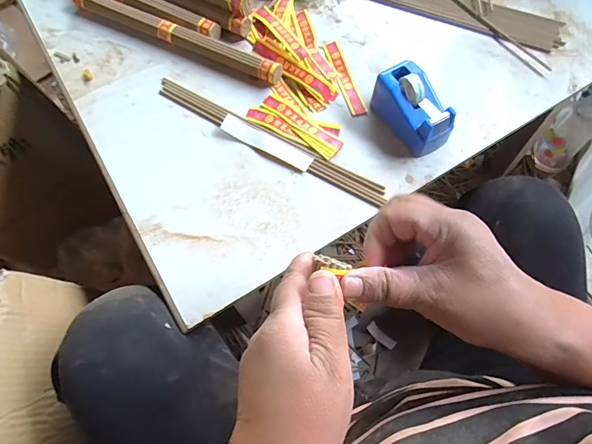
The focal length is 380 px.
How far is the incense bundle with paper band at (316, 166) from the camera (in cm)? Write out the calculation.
Edge pixels: (161, 86), (387, 201)
True size ~ 30.2 cm
Size in pixels = sqrt((387 - 161)**2 + (201 - 86)**2) = 254 px
Depth = focal length * true size / size in pixels = 380 * 30.2 / 254 = 45.2 cm
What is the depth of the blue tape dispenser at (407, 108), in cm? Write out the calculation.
Edge pixels: (380, 72), (445, 142)
True size ~ 11.2 cm
Size in pixels = sqrt((445 - 380)**2 + (142 - 72)**2) = 96 px
Depth = focal length * true size / size in pixels = 380 * 11.2 / 96 = 44.3 cm
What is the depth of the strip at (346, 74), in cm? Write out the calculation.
Edge pixels: (329, 43), (360, 115)
True size ~ 10.3 cm
Size in pixels = sqrt((360 - 329)**2 + (115 - 43)**2) = 78 px
Depth = focal length * true size / size in pixels = 380 * 10.3 / 78 = 50.2 cm
